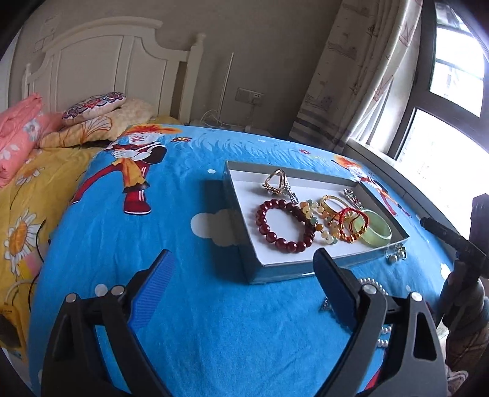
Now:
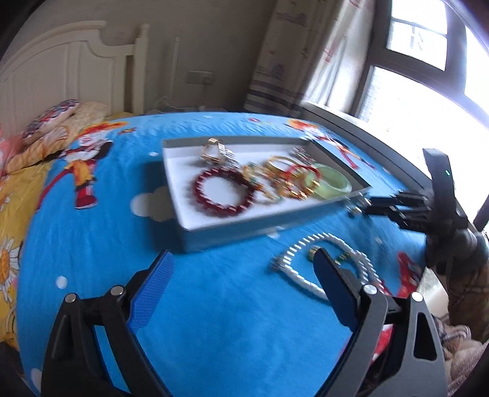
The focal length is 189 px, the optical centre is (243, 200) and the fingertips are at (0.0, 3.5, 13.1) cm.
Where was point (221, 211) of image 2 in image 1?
[283, 246]
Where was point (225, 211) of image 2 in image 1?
[286, 246]
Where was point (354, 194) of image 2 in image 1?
[394, 243]
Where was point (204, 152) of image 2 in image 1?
[266, 181]
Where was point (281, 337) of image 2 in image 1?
[323, 368]
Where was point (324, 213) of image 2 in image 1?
[368, 258]
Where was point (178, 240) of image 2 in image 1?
[243, 270]
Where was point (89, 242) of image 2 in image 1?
[139, 251]
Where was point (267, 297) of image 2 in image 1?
[317, 332]
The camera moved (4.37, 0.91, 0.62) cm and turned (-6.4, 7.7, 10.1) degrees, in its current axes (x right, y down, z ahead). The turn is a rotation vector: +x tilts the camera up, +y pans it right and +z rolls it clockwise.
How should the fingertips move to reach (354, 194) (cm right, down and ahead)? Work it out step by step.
Match in image 1: (394, 243)
Lens distortion: too large to triangulate
Estimated depth ≈ 23.3 cm
Right of the camera ≈ 15.7 cm
Down from the camera ≈ -0.9 cm
Offset = (right, down, depth) - fingertips = (15.7, -0.9, 23.3) - (0.0, 3.5, 13.1) = (15.7, -4.4, 10.2) cm
Between the fingers? no
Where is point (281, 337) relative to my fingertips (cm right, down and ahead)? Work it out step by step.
Match in image 1: (323, 368)
Lens distortion: too large to triangulate
Estimated depth ≈ 11.1 cm
Right of the camera ≈ 2.8 cm
Down from the camera ≈ 10.1 cm
Offset = (right, down, depth) - fingertips = (2.8, 10.1, 11.1) - (0.0, 3.5, 13.1) = (2.8, 6.6, -2.0) cm
Between the fingers? no
